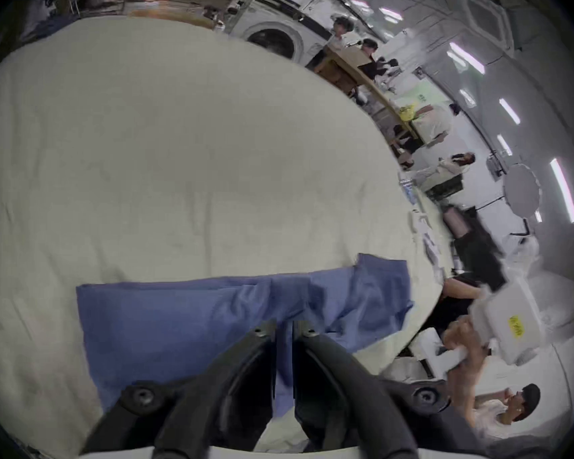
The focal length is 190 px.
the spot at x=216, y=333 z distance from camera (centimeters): 13.3
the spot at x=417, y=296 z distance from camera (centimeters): 42.3
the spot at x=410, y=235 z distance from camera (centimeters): 55.0
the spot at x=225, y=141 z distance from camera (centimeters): 23.1
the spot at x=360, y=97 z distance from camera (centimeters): 332.3
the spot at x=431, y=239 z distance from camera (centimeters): 73.4
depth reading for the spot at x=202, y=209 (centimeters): 17.8
